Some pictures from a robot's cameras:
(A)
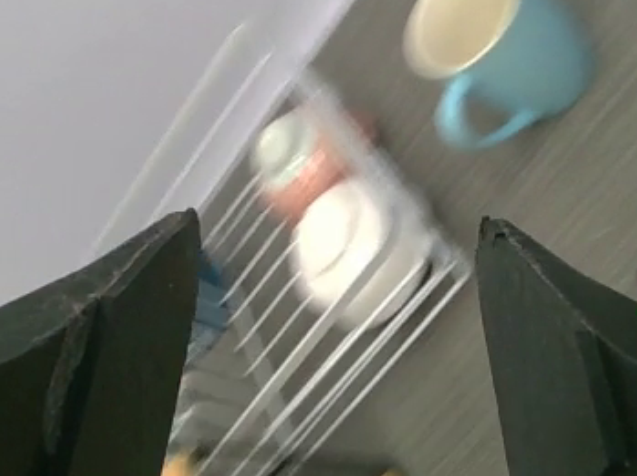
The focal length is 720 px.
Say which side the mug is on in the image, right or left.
right
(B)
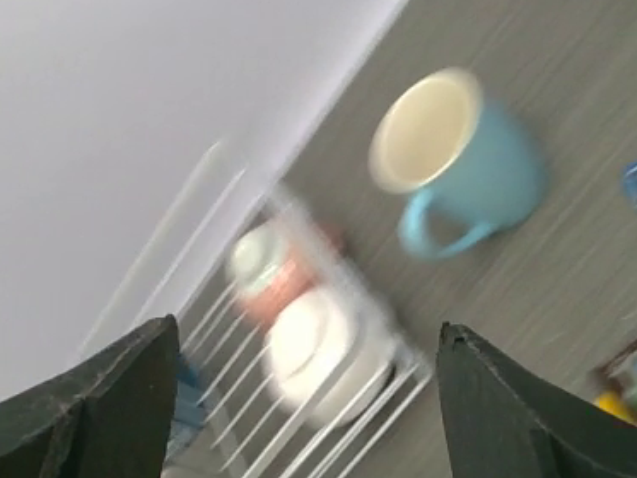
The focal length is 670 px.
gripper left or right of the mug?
left
